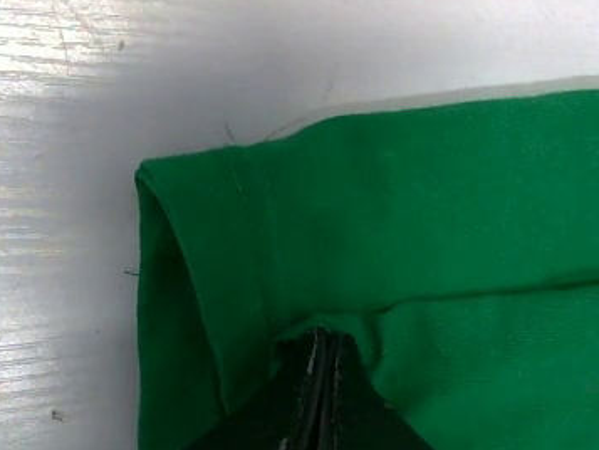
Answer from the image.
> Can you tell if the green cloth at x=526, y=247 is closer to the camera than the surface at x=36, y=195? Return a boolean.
false
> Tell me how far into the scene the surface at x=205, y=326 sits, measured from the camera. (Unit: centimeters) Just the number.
14.0
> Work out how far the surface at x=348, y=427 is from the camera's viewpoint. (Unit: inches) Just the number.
3.5
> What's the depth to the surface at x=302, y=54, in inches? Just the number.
5.7
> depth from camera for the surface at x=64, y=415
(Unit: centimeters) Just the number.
14.5
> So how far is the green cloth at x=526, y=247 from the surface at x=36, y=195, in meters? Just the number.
0.113
